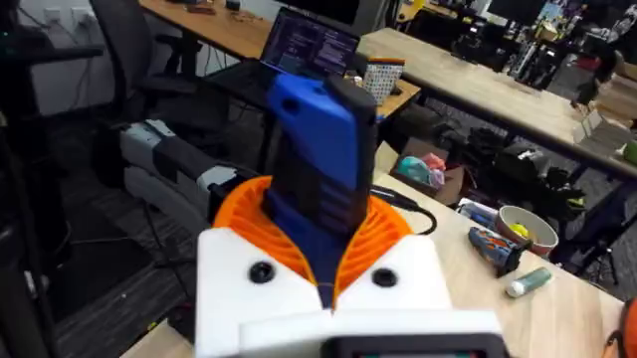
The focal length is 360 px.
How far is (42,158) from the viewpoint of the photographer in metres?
1.170

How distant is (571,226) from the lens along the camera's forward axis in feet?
7.891

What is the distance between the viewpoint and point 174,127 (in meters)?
1.586

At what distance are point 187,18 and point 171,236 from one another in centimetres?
107.7

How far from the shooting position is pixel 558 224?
2.285 metres

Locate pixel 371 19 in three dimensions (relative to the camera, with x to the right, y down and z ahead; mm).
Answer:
(379, -1203, 2836)

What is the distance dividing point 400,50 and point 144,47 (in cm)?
152.6

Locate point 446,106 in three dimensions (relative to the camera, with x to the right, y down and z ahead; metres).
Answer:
(1.243, -0.672, 3.672)

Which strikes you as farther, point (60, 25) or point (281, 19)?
point (60, 25)

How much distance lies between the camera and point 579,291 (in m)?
0.781

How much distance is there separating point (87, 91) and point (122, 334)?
1.402 m

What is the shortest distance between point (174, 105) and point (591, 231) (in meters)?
2.281

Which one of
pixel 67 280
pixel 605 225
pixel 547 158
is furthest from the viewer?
pixel 547 158

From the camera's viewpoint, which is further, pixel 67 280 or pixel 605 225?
pixel 605 225

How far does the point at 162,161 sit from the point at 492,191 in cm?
233.7

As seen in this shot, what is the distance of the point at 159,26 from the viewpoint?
84.41 inches

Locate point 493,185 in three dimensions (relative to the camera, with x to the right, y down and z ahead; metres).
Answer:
(1.149, 0.082, 2.460)

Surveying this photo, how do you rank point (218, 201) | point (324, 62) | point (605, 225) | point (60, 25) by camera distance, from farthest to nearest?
point (605, 225), point (60, 25), point (324, 62), point (218, 201)

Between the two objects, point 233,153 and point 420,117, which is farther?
point 420,117

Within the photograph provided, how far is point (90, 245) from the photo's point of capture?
5.046 feet

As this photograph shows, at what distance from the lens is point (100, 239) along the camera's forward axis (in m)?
1.571

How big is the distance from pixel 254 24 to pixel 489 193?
1787 millimetres

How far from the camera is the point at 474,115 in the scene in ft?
6.451
